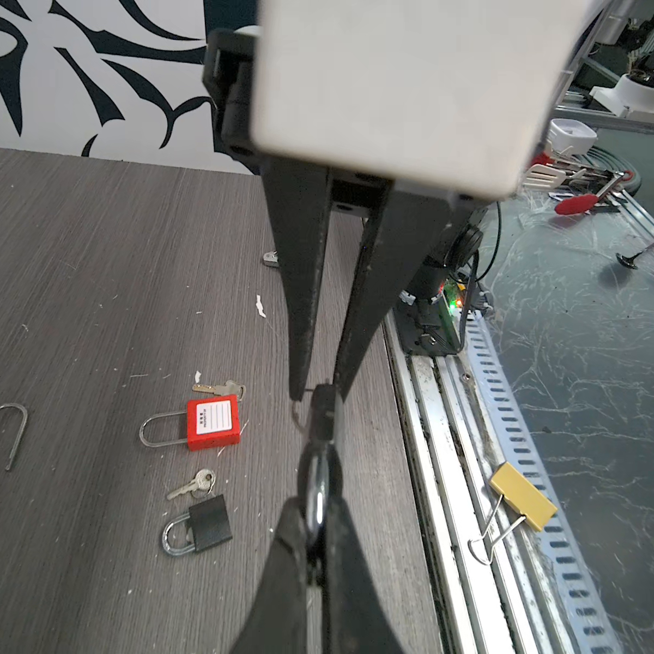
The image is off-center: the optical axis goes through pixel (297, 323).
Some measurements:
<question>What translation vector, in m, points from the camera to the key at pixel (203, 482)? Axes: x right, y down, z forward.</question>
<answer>(-0.095, 0.137, 0.315)</answer>
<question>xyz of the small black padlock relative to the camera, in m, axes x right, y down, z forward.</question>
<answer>(-0.085, 0.152, 0.291)</answer>
